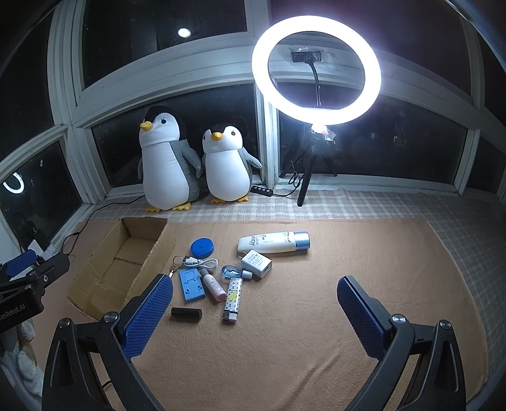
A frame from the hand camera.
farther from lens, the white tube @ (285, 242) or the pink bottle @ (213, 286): the white tube
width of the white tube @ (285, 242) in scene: 4 centimetres
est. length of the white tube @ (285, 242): 14 centimetres
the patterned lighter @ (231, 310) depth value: 29 centimetres
